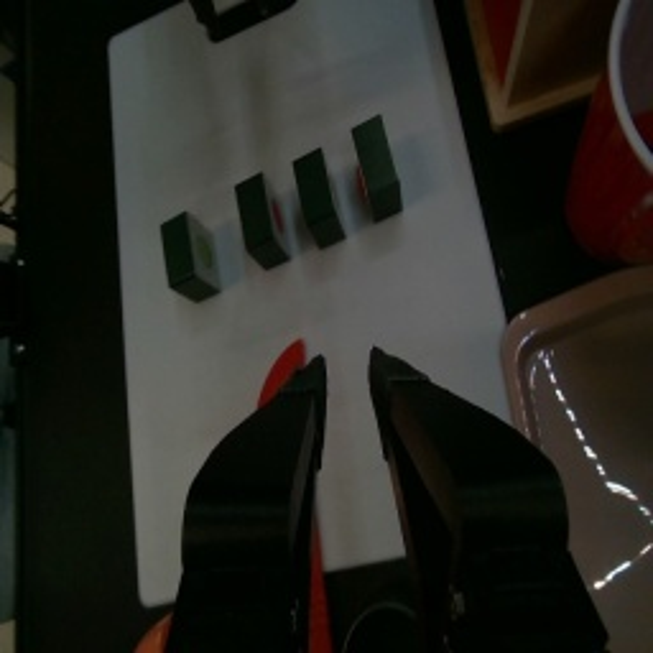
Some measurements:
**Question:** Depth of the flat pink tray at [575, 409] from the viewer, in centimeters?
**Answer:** It's about 23.0 centimeters away.

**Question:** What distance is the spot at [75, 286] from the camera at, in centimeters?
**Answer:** I'd say 33.2 centimeters.

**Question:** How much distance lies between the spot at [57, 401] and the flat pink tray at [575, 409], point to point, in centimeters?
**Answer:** roughly 37.3 centimeters

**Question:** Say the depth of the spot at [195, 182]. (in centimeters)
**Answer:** Roughly 31.7 centimeters.

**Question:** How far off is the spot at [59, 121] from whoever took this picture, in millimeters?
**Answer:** The depth is 364 millimeters.

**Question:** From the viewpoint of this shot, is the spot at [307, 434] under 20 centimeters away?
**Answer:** Yes.

